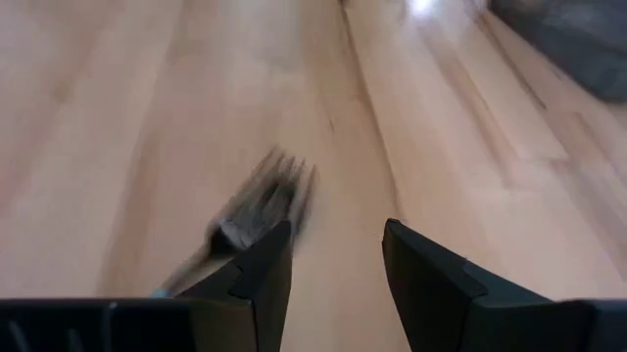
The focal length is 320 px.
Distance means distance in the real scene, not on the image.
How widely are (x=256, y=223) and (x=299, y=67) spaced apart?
5.15 inches

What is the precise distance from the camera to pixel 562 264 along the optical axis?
16.4 cm

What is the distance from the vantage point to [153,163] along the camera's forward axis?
6.42 inches

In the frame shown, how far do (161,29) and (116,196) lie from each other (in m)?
0.146

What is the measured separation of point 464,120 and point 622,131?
134 millimetres

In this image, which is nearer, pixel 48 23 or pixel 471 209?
pixel 471 209

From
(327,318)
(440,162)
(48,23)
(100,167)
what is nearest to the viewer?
(327,318)

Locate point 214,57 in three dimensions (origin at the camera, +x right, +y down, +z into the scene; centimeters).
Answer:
(-6.9, -8.5, 22.3)

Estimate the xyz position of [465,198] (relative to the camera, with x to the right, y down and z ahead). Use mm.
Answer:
(88, 11, 181)

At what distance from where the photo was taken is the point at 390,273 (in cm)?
9.8

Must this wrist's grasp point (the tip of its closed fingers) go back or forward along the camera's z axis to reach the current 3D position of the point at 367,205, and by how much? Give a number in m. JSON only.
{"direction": "forward", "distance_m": 0.058}

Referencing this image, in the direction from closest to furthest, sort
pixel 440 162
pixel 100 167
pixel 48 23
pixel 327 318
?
pixel 327 318, pixel 100 167, pixel 440 162, pixel 48 23

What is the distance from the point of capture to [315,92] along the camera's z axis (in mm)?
216

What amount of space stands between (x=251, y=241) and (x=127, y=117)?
106 millimetres

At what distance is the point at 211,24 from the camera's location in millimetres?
246

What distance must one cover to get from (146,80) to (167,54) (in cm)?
3.1

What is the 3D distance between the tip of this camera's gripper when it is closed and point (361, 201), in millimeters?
61

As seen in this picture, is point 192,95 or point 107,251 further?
point 192,95

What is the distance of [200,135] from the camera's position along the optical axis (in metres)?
0.179

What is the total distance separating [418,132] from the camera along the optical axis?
208 millimetres

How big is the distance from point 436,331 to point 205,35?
243mm

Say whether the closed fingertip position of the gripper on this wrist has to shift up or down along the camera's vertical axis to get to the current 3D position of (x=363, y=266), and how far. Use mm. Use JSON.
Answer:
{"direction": "down", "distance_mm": 23}

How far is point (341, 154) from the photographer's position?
0.186m

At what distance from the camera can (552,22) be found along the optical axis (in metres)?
0.284

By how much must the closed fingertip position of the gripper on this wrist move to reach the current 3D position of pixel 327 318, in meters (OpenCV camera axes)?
(-0.004, 0.040, 0.022)

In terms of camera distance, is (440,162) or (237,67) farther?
(237,67)

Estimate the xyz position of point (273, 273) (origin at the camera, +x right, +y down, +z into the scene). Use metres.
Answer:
(-0.009, 0.022, 0.072)
